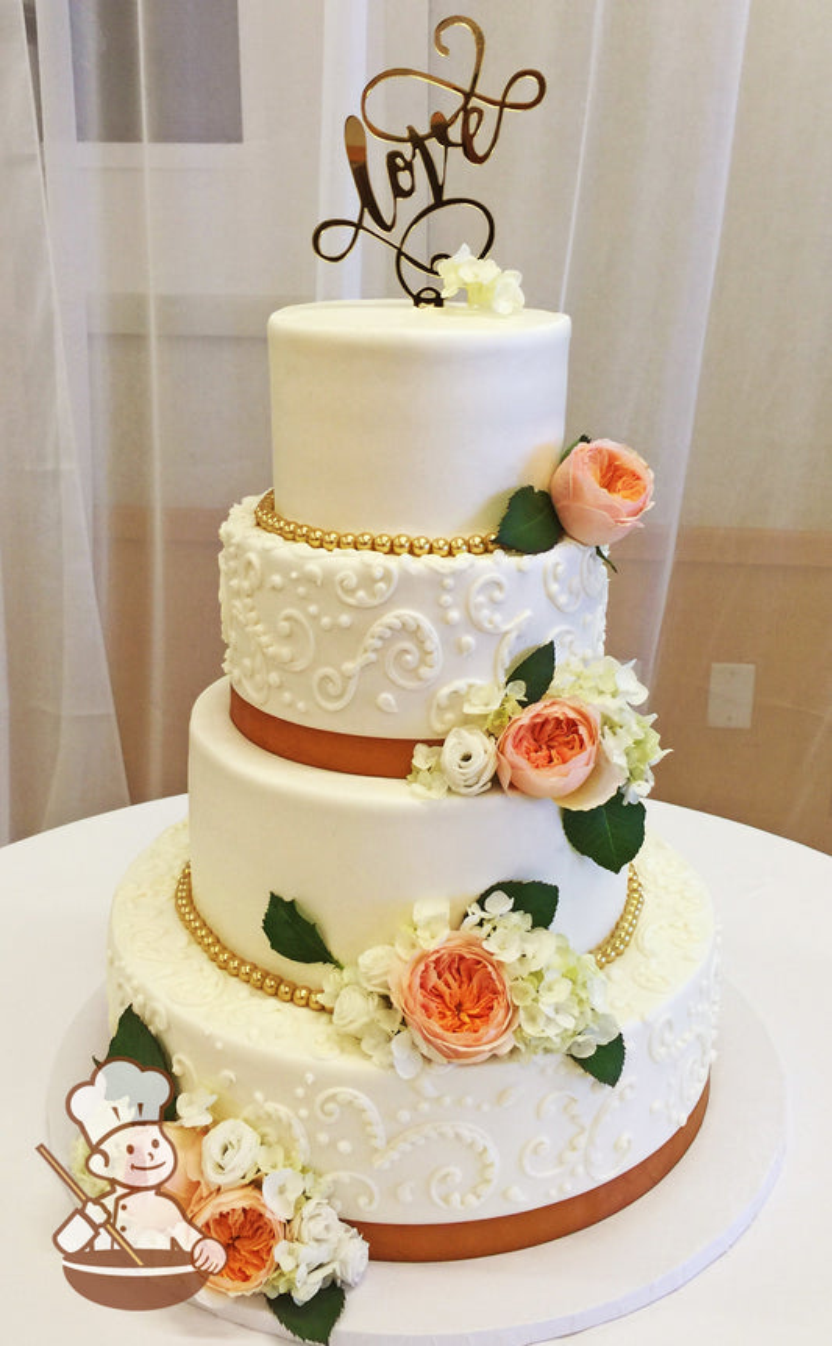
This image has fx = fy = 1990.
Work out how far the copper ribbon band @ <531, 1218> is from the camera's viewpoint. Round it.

Close to 105 cm.

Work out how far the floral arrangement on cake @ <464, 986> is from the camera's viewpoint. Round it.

Close to 100 cm.

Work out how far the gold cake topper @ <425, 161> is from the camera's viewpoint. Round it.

Close to 111 cm.

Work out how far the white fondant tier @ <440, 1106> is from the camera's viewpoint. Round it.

Close to 102 cm.

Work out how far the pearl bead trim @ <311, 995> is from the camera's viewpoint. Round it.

Close to 106 cm.

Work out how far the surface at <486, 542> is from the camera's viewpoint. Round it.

Close to 103 cm.

